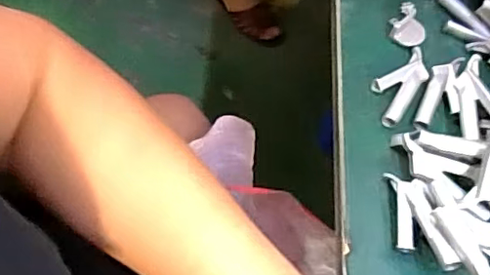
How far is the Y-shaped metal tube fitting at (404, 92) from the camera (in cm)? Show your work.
Opposite edges: (422, 56), (382, 118)
Real span ~ 5.0 cm
Span in pixels = sqrt((422 - 382)**2 + (118 - 56)**2) = 74 px
Focal length ~ 550 px
Distance from the camera = focal length * real span / span in pixels = 550 * 5.0 / 74 = 37.2 cm
